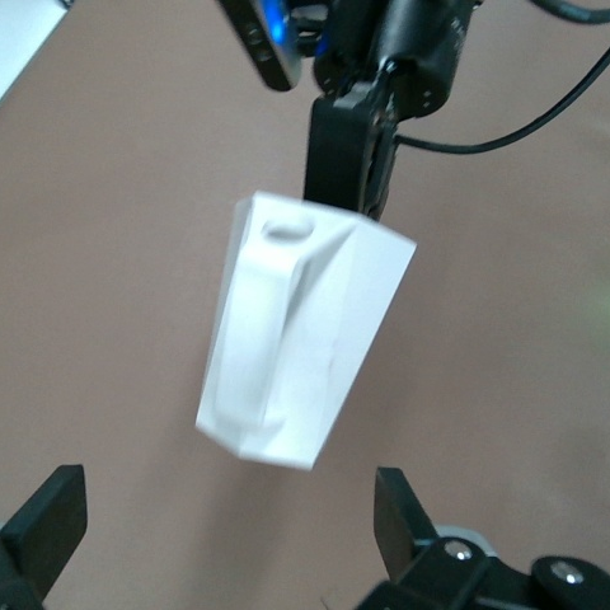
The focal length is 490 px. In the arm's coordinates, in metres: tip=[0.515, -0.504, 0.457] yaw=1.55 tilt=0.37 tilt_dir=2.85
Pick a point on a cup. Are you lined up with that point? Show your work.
Cup: at (296, 334)
Where the gripper would land: (215, 461)
Error right in the image ≈ 0.033 m
Error up in the image ≈ 0.067 m
Image right, in the arm's axes = (cos(yaw), sin(yaw)) = (cos(1.55), sin(1.55)) = (0.021, 1.000)
Image up, in the arm's axes = (-sin(yaw), cos(yaw)) = (-1.000, 0.021)
Move = error right · image right + error up · image up = 0.033 · (0.021, 1.000) + 0.067 · (-1.000, 0.021) = (-0.066, 0.034) m
Goal = tip + move = (0.515, -0.504) + (-0.066, 0.034) = (0.449, -0.470) m
Distance to move = √((-0.066)² + 0.034²) = 0.074 m
Lined up (within 0.02 m)? 0.074 ≥ 0.02, so no
